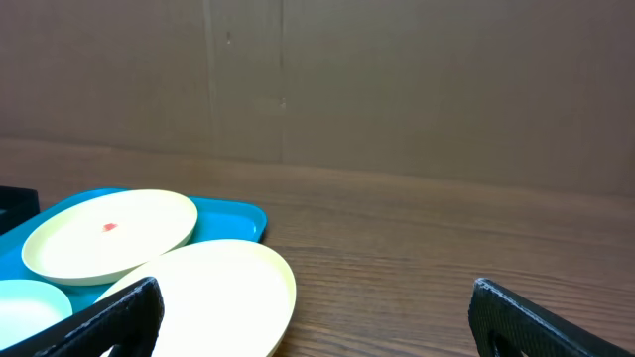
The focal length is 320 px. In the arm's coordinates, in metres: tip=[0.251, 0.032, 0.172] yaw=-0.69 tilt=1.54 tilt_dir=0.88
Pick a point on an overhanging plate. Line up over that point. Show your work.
Overhanging plate: at (219, 292)
Spot straight below the gripper: below the image
Error right in the image ≈ -0.092 m
Error up in the image ≈ 0.171 m
Image right, in the arm's axes = (cos(yaw), sin(yaw)) = (cos(-0.69), sin(-0.69)) = (0.771, -0.637)
Image up, in the arm's axes = (-sin(yaw), cos(yaw)) = (0.637, 0.771)
Move = error right * image right + error up * image up = -0.092 * (0.771, -0.637) + 0.171 * (0.637, 0.771) = (0.038, 0.190) m
New position = tip + move = (0.251, 0.032) + (0.038, 0.190) = (0.289, 0.222) m
Length of the move = sqrt(0.038^2 + 0.190^2) = 0.194 m
Lined up before the move (within 0.02 m)? 0.194 >= 0.02, so no
